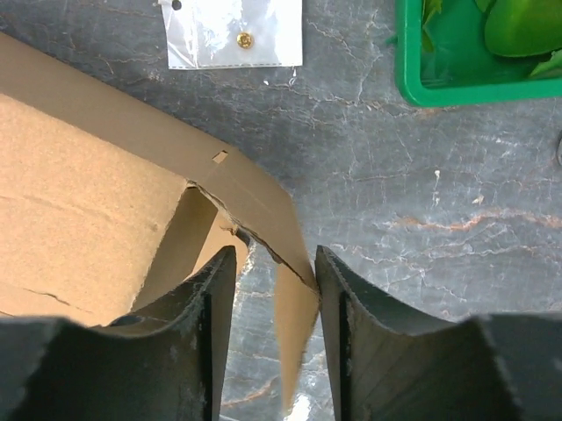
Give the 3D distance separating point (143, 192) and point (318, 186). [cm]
20.3 centimeters.
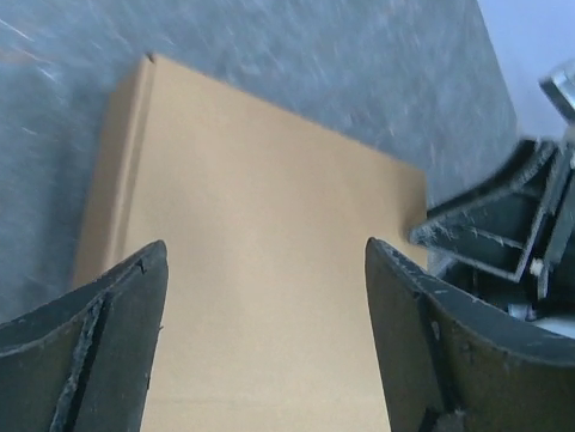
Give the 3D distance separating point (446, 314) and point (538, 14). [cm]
71.6 centimeters.
